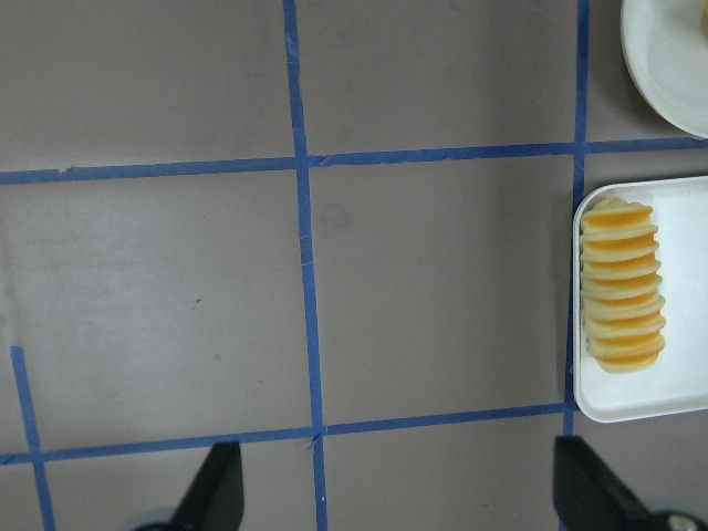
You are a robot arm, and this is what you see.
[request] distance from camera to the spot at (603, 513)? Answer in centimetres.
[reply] 11.5 cm
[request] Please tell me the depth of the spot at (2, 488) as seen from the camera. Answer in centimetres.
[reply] 44.9 cm
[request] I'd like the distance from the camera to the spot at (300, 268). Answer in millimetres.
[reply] 438 mm
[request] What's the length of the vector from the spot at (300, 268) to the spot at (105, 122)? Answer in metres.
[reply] 0.190 m
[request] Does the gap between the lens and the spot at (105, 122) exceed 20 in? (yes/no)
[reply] no
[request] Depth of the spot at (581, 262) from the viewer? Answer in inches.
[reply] 17.9 in
